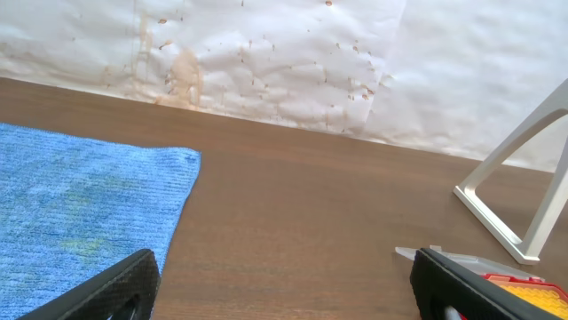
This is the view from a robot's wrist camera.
Depth-wise, the point at [123, 252] or the point at [227, 92]: which comes first?
=> point at [123, 252]
How far into the scene is the point at [298, 39], counting from the camera? Report lengths in millimetres. Number only.
=> 553
Which would the camera see as farther away: the point at [153, 268] or the point at [358, 139]?
=> point at [358, 139]
